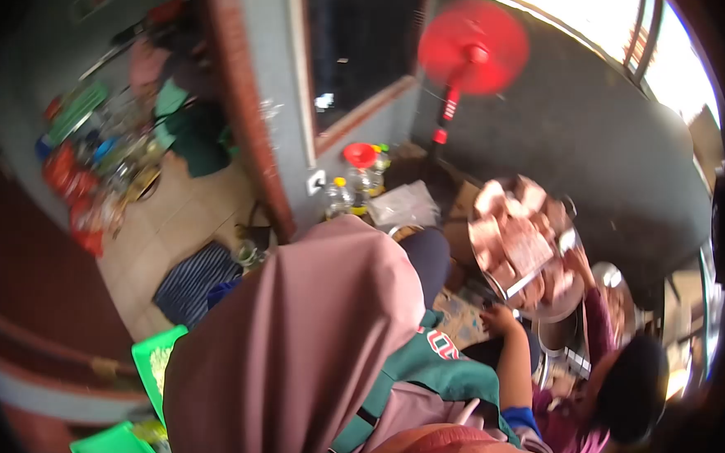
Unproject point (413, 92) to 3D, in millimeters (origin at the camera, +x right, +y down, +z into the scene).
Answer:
(255, -639, 1085)

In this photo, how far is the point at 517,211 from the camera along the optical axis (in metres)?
0.816

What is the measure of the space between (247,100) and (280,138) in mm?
167

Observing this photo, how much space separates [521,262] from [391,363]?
681 mm

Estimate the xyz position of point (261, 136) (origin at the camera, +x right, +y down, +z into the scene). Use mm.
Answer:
(-235, -212, 538)

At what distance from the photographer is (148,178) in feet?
3.336

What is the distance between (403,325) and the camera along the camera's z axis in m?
0.130

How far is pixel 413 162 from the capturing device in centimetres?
114.5

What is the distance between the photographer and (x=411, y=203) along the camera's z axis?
3.823 ft

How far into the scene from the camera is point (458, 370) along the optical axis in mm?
241

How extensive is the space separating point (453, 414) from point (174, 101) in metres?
1.494

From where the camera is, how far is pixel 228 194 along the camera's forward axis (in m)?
1.080

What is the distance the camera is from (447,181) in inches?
50.02

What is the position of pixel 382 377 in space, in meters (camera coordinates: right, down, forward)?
(0.019, 0.129, 0.190)

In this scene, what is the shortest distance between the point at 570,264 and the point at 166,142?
6.362 feet

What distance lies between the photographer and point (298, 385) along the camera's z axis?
10.8 cm

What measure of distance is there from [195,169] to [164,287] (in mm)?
619
